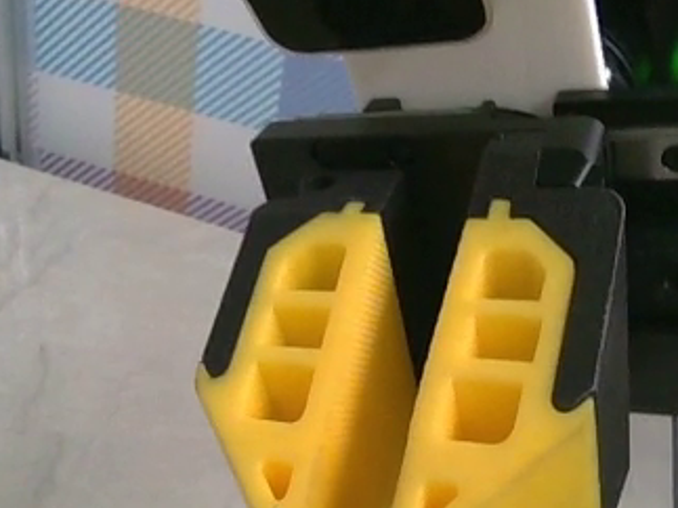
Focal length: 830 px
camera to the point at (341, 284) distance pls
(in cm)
13.9 centimetres

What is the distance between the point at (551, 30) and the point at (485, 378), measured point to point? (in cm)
7.3 centimetres

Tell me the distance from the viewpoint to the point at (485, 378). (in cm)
11.9 centimetres

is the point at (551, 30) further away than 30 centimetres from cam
No

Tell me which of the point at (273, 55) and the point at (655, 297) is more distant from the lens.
The point at (273, 55)

